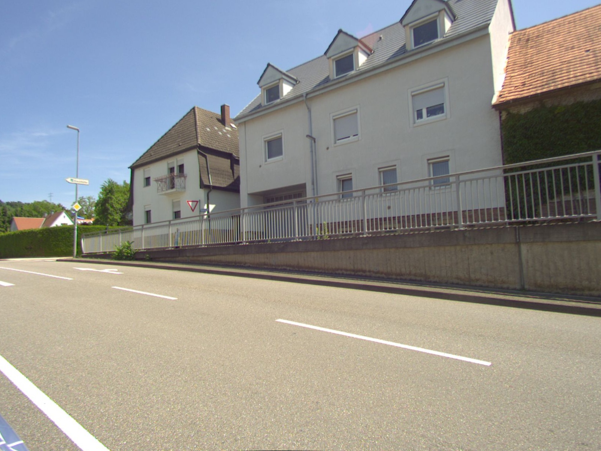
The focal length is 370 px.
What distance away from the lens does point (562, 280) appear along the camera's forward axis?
7.58 meters

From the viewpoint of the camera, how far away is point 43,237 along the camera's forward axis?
34.6 meters

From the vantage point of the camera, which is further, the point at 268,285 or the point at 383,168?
the point at 383,168

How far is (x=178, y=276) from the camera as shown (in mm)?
12280

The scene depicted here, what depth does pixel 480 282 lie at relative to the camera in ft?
27.7

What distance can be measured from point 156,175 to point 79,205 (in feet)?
18.3

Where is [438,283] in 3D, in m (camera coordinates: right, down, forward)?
(3.20, 1.31, 8.91)

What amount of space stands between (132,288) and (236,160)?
60.0ft

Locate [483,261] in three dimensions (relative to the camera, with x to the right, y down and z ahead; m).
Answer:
(4.00, 0.77, 8.45)

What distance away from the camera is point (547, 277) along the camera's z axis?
7.72m

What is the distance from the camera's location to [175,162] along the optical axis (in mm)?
26102

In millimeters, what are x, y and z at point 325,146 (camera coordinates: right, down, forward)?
(1220, -3836, 18651)

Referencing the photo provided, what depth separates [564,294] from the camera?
745 cm

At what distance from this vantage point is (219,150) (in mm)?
25985

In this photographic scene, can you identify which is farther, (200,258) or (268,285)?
(200,258)

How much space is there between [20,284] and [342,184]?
13.4 meters

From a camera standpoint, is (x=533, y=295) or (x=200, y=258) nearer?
(x=533, y=295)

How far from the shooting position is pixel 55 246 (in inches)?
1362

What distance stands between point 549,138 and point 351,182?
26.2ft

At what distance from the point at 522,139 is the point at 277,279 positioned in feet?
32.1

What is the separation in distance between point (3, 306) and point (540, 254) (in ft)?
35.6

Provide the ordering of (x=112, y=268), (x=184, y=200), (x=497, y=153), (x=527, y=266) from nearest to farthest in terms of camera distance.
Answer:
(x=527, y=266) → (x=497, y=153) → (x=112, y=268) → (x=184, y=200)

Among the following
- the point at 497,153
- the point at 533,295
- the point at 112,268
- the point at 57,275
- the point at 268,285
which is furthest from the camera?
the point at 112,268
